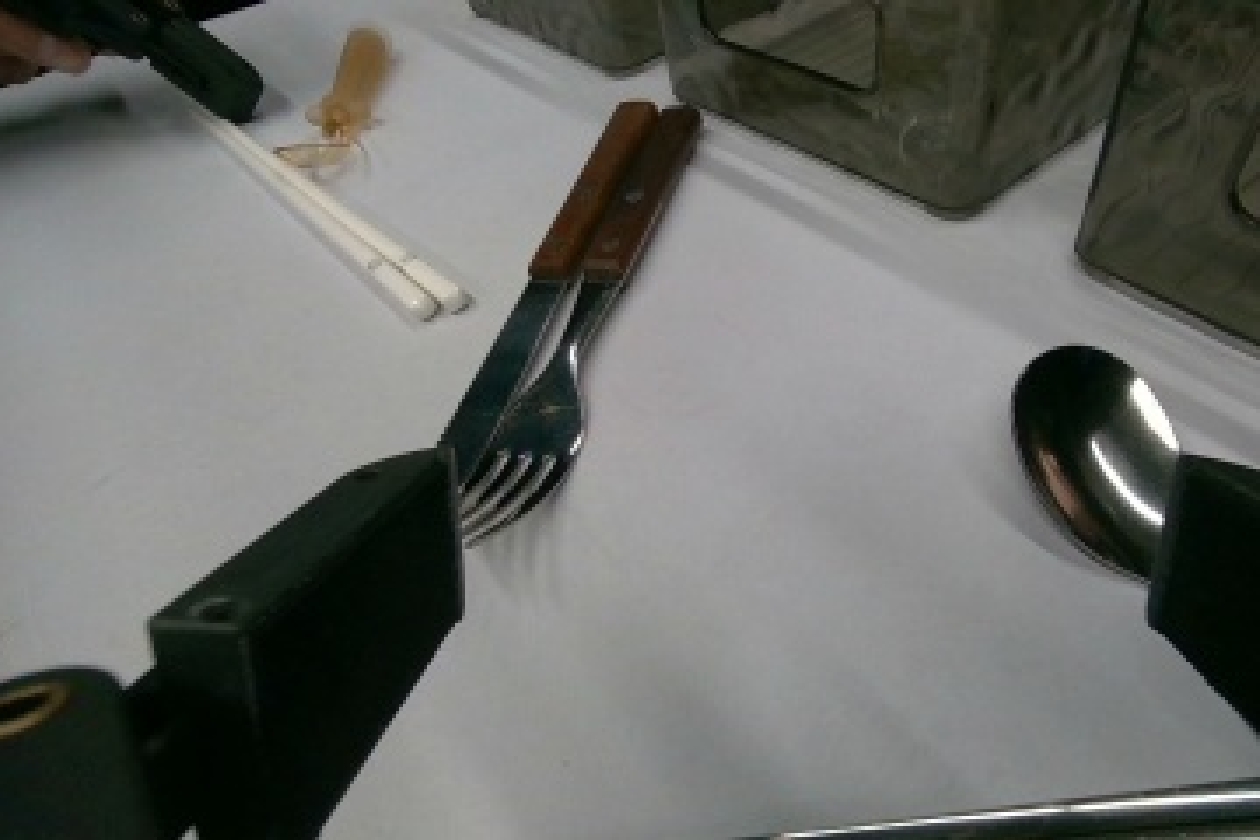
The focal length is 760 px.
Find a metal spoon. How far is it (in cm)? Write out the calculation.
Position in the image: (1093, 442)
Endpoints: (1047, 498), (1167, 419)
Size in pixels = √((1167 − 1047)² + (498 − 419)²) = 144 px
Actual size ≈ 3.1 cm
Distance from the camera = focal length × actual size ÷ size in pixels = 760 × 3.1 ÷ 144 = 16.4 cm
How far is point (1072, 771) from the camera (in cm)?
12.8
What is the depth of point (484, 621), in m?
0.164
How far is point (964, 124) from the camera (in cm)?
21.3
